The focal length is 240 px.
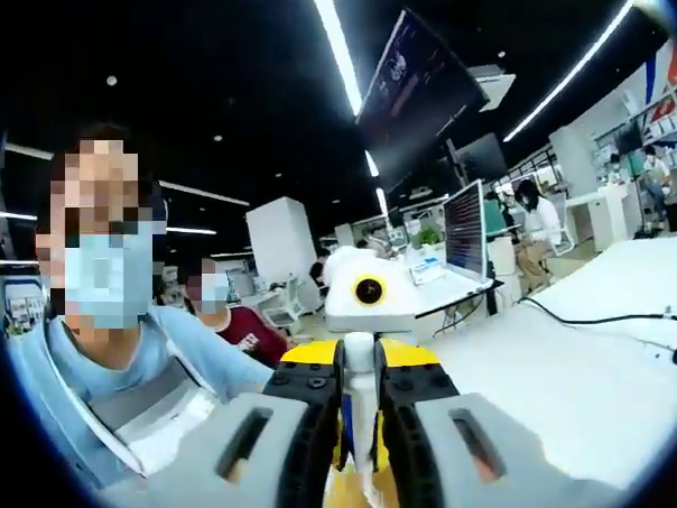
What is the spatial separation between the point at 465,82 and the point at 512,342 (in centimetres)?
57.2

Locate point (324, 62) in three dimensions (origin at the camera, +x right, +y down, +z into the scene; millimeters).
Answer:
(-191, -2003, 1900)

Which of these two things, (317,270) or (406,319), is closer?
(406,319)

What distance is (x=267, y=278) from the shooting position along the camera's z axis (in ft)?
16.338

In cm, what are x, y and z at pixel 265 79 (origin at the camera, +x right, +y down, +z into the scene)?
(-84.8, -188.2, 199.0)

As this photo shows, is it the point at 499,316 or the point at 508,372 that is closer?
the point at 508,372

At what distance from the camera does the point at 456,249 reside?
68.0 cm

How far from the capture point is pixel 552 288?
1.627 ft

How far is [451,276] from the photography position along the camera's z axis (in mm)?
682

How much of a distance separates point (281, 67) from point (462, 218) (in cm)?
244.1

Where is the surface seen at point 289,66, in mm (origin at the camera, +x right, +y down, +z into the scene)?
(-559, -1945, 1889)

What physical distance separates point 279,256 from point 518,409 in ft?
16.219

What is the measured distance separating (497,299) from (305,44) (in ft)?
8.302

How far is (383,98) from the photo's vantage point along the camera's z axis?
66.8cm

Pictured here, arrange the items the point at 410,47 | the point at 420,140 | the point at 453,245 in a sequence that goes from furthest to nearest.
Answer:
the point at 453,245, the point at 420,140, the point at 410,47

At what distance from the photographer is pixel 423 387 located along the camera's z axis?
0.066 meters

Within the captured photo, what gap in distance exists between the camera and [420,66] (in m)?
0.440

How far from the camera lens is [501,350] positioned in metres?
0.378

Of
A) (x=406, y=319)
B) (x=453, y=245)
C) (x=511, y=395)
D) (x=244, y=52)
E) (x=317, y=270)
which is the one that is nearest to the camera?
(x=406, y=319)

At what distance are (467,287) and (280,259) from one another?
4644 mm

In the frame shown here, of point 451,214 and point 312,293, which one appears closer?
point 451,214

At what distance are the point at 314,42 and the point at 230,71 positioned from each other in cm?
91.3

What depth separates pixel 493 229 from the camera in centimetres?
162.3
